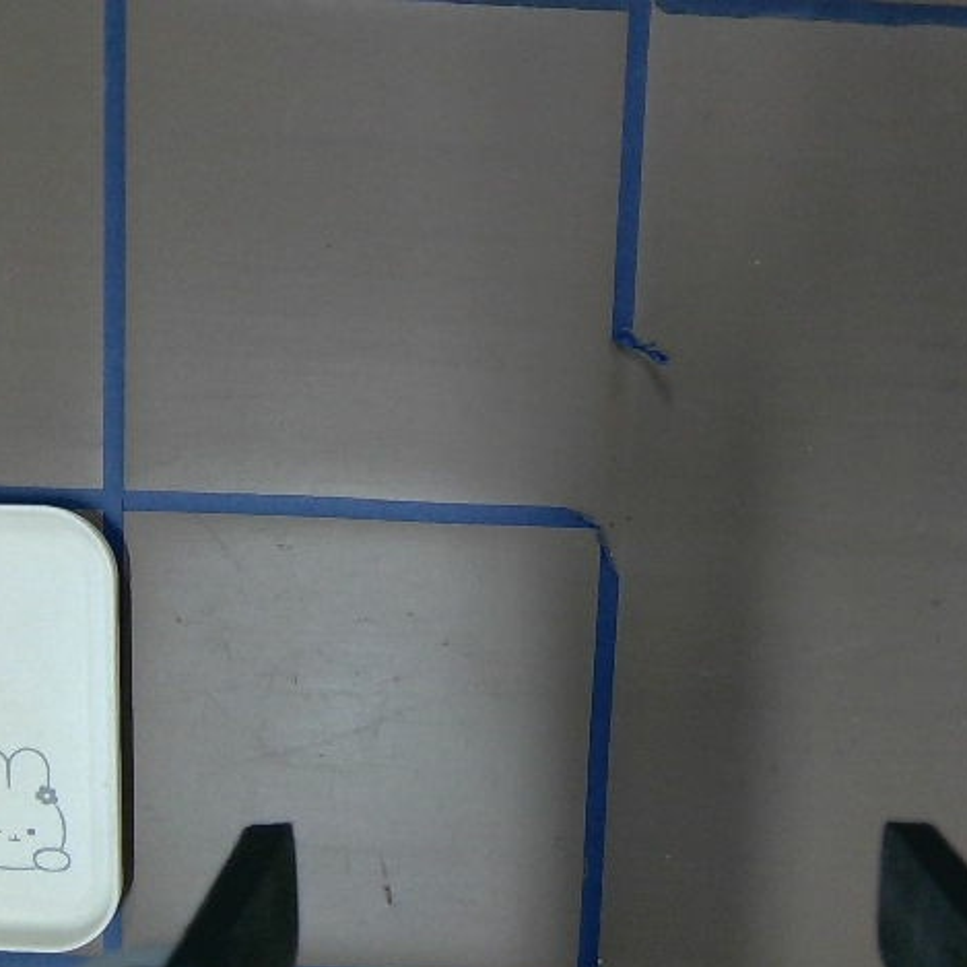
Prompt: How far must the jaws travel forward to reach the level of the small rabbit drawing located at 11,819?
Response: approx. 30.0 cm

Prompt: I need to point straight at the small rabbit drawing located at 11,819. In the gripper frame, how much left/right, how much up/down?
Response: 27.0 cm left, then 13.8 cm down

